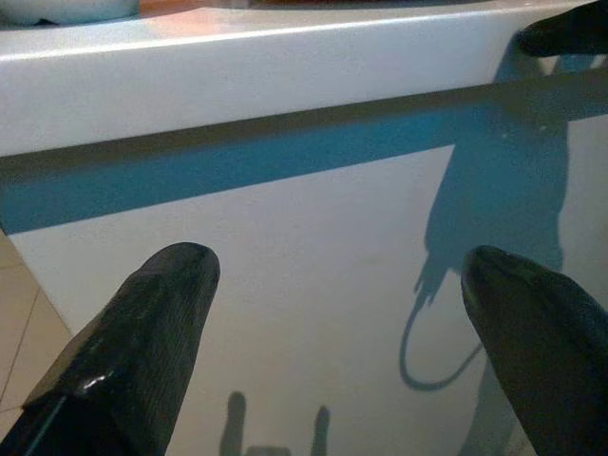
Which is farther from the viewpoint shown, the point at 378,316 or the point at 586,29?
the point at 378,316

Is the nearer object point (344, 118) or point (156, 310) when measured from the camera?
point (156, 310)

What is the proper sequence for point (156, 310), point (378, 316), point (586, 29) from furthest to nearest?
1. point (378, 316)
2. point (586, 29)
3. point (156, 310)

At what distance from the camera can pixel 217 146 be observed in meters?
0.187

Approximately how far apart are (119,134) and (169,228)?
0.213 feet

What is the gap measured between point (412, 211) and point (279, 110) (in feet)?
0.437

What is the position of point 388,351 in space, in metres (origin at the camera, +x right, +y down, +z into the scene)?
(0.077, 0.117, 0.366)

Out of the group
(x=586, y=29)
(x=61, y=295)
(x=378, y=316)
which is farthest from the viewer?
(x=378, y=316)

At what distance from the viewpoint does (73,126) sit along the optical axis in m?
0.146

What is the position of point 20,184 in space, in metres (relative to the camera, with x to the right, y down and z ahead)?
(-0.124, -0.019, 0.167)

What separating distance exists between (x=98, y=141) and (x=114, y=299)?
0.105 metres

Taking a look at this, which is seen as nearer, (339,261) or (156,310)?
(156,310)

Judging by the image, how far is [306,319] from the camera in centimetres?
29.6

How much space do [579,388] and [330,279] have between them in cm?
21.8

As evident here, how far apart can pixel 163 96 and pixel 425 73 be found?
0.119m

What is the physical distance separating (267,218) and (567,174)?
23.8cm

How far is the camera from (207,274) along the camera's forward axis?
0.308ft

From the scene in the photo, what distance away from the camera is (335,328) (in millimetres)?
316

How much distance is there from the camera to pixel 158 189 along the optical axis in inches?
7.50

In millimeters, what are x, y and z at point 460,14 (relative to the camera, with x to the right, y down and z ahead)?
(70, -97, 174)

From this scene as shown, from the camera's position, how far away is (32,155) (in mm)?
161

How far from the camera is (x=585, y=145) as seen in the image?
0.284 m

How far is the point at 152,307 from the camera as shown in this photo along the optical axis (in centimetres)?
6.8
